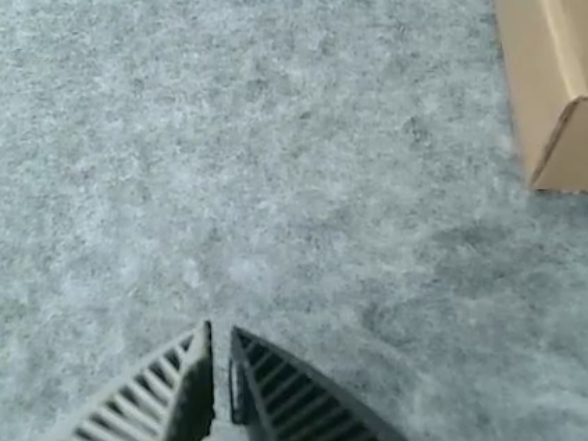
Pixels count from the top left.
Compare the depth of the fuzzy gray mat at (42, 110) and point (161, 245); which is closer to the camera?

point (161, 245)

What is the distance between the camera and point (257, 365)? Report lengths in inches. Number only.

4.6

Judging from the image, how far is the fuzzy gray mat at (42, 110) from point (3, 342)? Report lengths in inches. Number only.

3.6

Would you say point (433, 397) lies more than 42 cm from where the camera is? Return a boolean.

false

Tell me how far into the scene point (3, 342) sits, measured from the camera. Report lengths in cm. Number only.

19.2

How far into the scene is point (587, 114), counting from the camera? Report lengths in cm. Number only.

17.2

